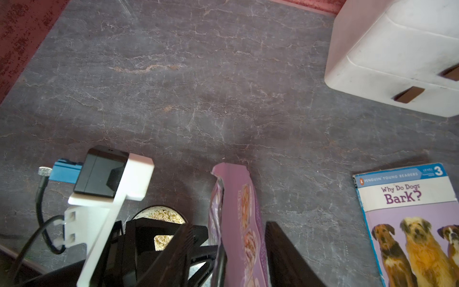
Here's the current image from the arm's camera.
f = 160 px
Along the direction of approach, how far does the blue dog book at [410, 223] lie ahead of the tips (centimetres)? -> 14 cm
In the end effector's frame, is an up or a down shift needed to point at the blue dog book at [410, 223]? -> down
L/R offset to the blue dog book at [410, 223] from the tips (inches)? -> 13 in to the right
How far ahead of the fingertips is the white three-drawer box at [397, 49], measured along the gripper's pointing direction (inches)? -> 8 in
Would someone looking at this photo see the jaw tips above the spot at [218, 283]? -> yes
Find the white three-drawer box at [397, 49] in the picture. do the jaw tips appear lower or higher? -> lower
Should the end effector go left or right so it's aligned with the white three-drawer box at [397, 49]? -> right
